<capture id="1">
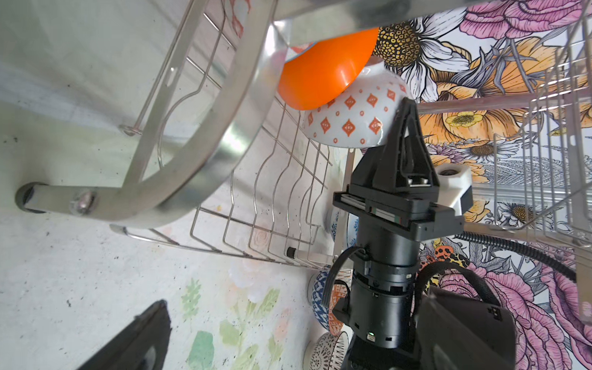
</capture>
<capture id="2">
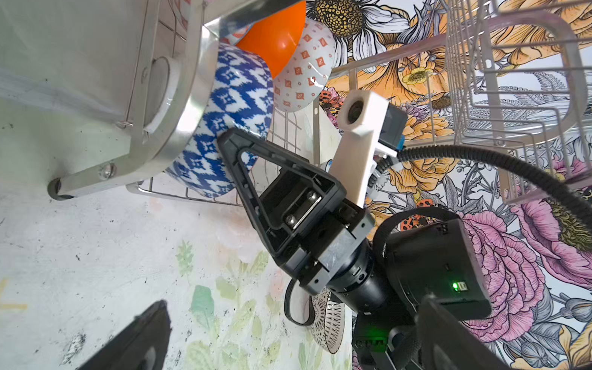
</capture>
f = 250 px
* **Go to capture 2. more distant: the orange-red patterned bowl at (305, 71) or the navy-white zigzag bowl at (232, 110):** orange-red patterned bowl
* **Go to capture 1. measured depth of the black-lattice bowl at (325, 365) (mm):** 429
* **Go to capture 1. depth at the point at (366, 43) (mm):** 201
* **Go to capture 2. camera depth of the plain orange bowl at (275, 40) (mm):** 242
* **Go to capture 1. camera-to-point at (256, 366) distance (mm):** 347
